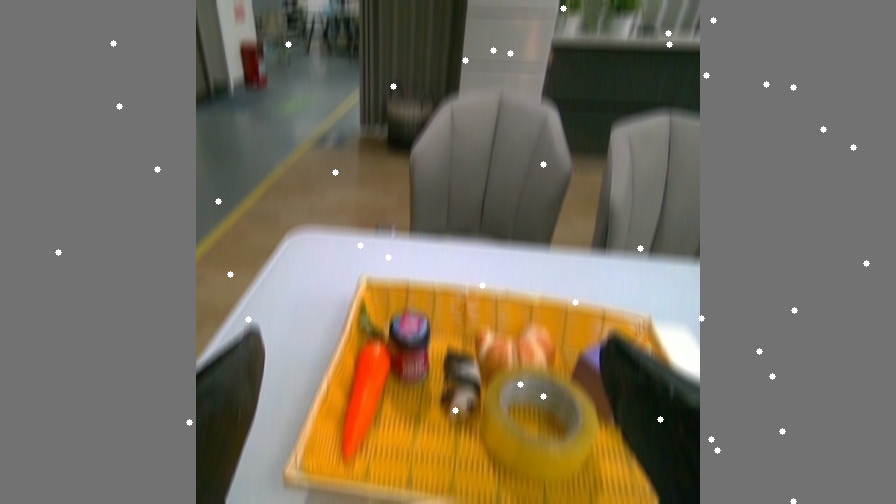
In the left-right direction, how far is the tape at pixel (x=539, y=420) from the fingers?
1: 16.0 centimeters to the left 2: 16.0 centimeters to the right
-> 2
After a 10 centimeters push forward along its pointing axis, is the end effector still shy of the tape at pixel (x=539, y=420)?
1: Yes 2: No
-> 1
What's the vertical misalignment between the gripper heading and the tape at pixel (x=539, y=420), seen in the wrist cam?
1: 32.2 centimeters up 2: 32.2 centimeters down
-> 2
